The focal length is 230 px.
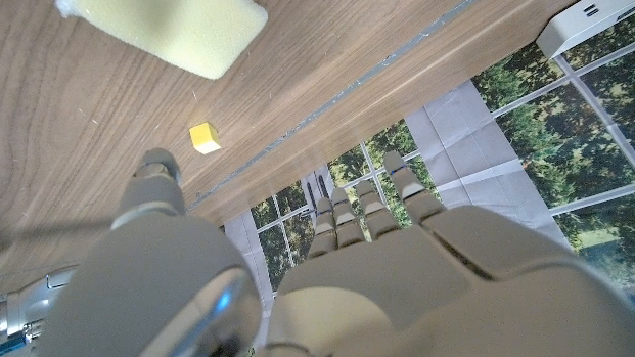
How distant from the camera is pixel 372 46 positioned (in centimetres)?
28.6

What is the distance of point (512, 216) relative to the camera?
1.491ft

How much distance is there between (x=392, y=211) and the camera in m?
0.561

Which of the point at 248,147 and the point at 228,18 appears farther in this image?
the point at 248,147

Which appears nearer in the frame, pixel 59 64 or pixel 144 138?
pixel 59 64

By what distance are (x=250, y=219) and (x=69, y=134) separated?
1.968 ft

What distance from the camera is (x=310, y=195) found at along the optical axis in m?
0.677

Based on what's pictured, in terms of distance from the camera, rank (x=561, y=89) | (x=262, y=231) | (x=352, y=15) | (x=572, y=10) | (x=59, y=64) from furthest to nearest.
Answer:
(x=262, y=231), (x=561, y=89), (x=572, y=10), (x=352, y=15), (x=59, y=64)

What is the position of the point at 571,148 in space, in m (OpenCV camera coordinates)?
(0.456, -0.048, 0.426)

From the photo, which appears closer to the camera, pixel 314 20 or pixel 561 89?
pixel 314 20

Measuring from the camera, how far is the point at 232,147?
372 mm

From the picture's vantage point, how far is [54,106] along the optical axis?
0.629 feet

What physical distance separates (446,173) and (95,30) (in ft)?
1.886

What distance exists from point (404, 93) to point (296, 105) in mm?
230

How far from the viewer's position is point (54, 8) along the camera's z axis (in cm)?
13.8

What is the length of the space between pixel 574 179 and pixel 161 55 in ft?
2.074

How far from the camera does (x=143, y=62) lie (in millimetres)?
190

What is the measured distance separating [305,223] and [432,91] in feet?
1.461

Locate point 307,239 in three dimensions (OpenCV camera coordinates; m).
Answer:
(-0.031, 0.169, 0.674)

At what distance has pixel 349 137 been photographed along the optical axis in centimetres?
54.3

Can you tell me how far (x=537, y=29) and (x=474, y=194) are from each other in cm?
28.7

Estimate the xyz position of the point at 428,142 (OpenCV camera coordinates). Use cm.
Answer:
(25.8, -7.6, 53.9)

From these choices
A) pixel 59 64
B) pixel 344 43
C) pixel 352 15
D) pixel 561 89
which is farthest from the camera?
pixel 561 89
